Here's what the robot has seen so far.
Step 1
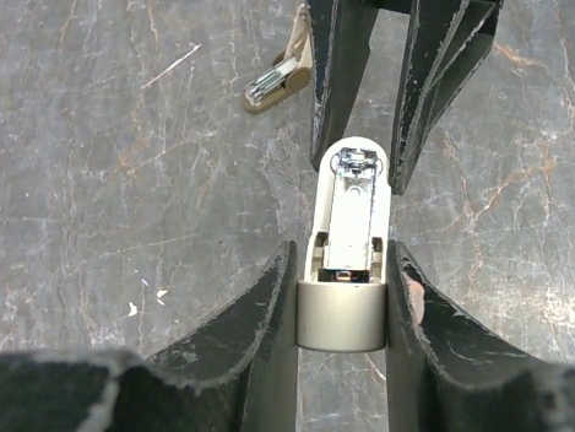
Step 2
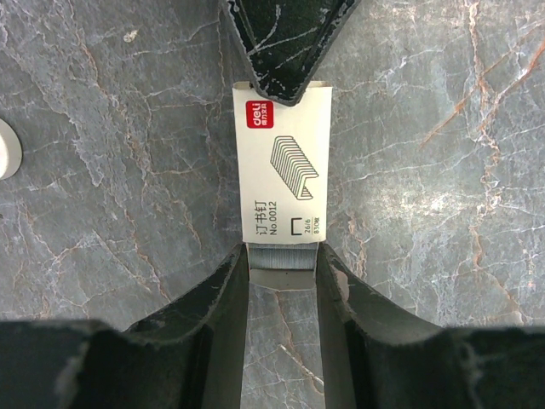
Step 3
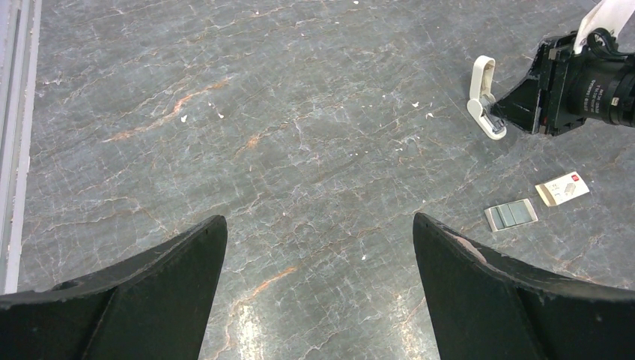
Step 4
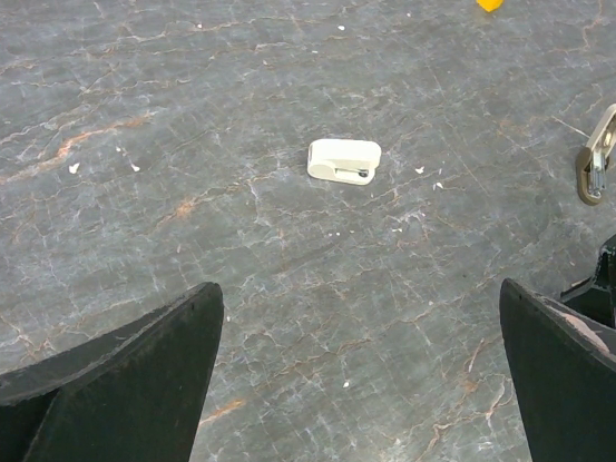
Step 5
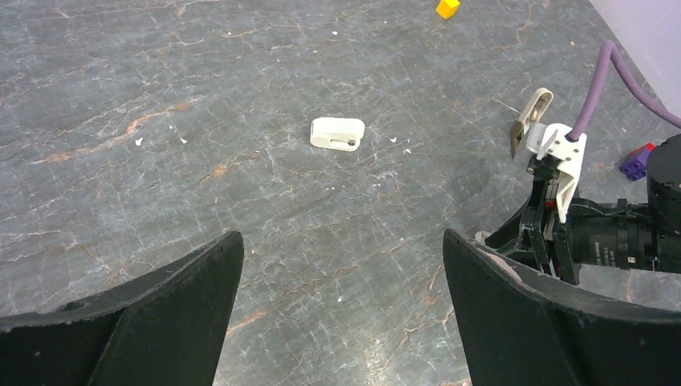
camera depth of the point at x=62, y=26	430 millimeters.
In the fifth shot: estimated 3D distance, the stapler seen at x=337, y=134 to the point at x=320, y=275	170 millimeters.
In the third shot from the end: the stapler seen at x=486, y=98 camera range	441 millimeters.
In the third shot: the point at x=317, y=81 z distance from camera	456 millimeters.
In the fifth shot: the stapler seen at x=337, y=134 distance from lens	429 millimeters.
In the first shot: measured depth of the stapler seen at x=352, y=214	165 millimeters.
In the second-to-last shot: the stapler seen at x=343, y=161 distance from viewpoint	442 millimeters.
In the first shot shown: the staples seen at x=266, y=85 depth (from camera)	469 millimeters.
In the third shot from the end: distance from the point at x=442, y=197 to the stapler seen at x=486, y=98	155 millimeters.
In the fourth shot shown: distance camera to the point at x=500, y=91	556 millimeters.
